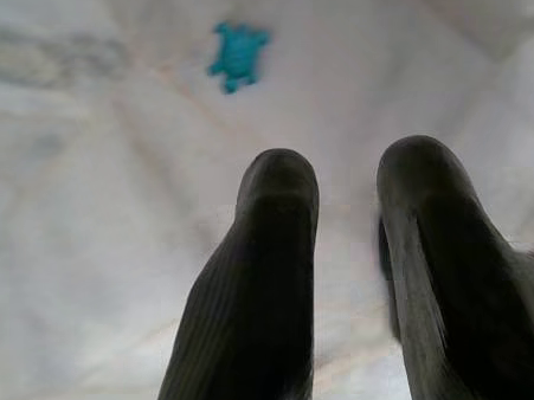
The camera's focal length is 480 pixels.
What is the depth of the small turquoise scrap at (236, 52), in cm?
62.5
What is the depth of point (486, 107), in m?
0.64
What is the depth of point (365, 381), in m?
0.62
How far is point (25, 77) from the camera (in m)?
0.66
